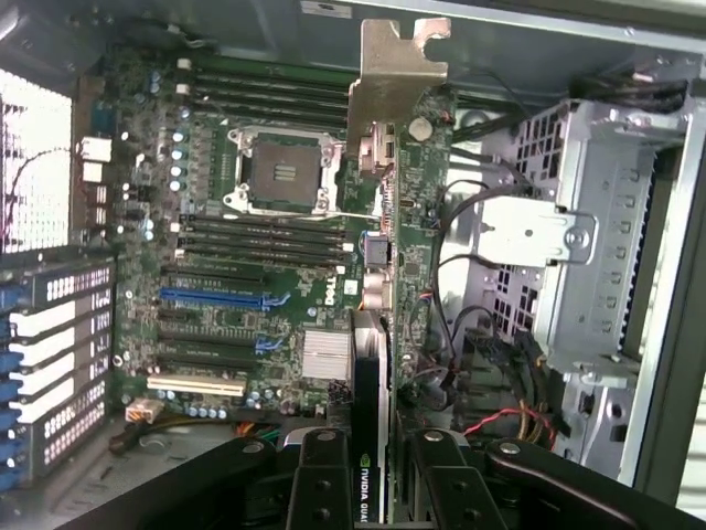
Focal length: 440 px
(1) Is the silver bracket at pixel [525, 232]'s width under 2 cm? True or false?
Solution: False.
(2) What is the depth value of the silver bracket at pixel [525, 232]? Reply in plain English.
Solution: About 31.4 cm.
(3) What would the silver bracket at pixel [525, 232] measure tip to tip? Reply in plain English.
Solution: It's about 8.6 cm long.
